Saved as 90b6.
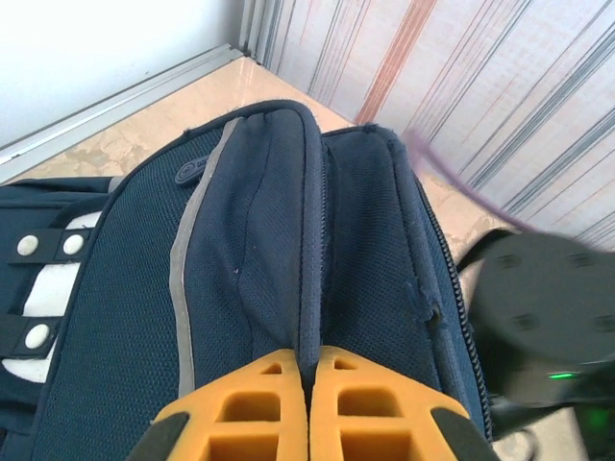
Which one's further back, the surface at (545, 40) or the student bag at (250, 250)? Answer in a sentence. Ranking the surface at (545, 40) and the student bag at (250, 250) by depth, the farther comes out as the surface at (545, 40).
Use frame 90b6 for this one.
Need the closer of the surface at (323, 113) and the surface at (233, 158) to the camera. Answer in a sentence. Depth-wise, of the surface at (323, 113) and the surface at (233, 158), the nearer is the surface at (233, 158).
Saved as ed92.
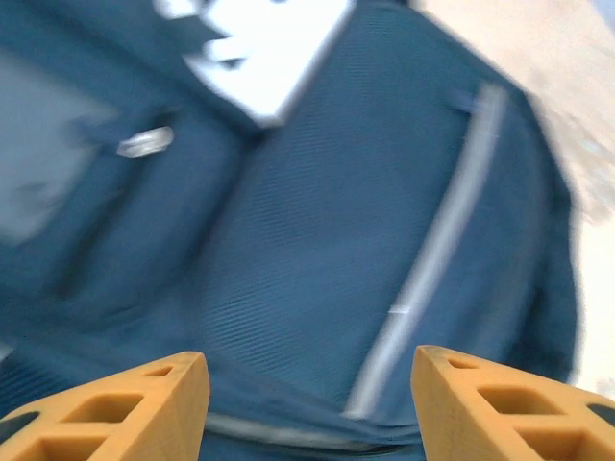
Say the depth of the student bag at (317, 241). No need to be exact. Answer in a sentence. The distance between the lens and the student bag at (317, 241) is 20 cm.
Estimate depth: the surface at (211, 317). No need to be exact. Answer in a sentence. The surface at (211, 317) sits 18 cm from the camera.
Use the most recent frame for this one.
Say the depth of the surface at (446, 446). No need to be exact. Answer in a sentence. Measured from the camera, the surface at (446, 446) is 7 cm away.
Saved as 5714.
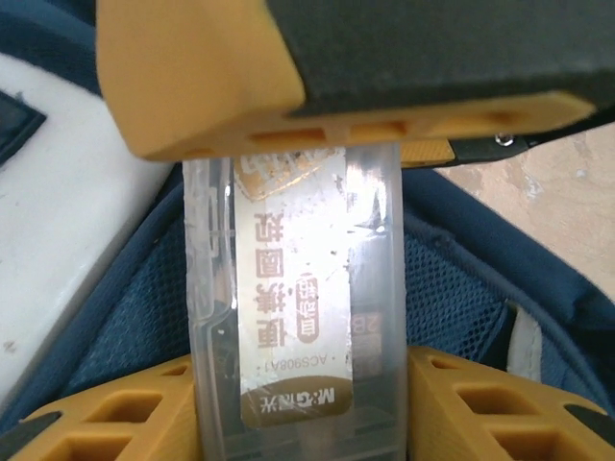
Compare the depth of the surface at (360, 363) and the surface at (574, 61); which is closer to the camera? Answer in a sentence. The nearer to the camera, of the surface at (360, 363) and the surface at (574, 61), is the surface at (574, 61).
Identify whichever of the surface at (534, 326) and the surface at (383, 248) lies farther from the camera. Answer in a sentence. Of the two, the surface at (534, 326) and the surface at (383, 248), the farther is the surface at (534, 326).
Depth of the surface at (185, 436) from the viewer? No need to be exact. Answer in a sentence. The camera is separated from the surface at (185, 436) by 7 cm.
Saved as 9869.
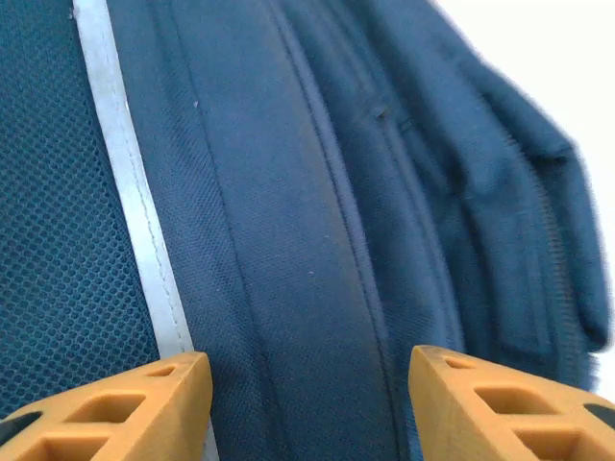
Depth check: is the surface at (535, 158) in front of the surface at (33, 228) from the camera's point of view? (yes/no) No.
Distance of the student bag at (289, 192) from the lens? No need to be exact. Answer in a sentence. Along the camera's viewing axis, the student bag at (289, 192) is 10 cm out.
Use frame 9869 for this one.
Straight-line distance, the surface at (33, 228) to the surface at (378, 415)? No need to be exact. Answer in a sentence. The surface at (33, 228) and the surface at (378, 415) are 10 cm apart.
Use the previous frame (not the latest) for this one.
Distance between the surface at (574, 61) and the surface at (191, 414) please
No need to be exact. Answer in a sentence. The real-world distance between the surface at (574, 61) and the surface at (191, 414) is approximately 8 cm.
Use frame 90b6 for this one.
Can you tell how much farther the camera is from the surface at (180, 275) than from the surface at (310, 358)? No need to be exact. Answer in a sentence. The camera's distance to the surface at (180, 275) is greater than its distance to the surface at (310, 358) by 5 cm.
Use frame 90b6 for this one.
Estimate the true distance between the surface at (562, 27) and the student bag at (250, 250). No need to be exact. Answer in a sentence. The real-world distance between the surface at (562, 27) and the student bag at (250, 250) is approximately 54 cm.
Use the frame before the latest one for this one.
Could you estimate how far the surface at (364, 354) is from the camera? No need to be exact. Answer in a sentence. The image puts the surface at (364, 354) at a depth of 7 cm.
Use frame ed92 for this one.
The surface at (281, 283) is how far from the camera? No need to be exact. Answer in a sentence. The surface at (281, 283) is at a depth of 19 cm.
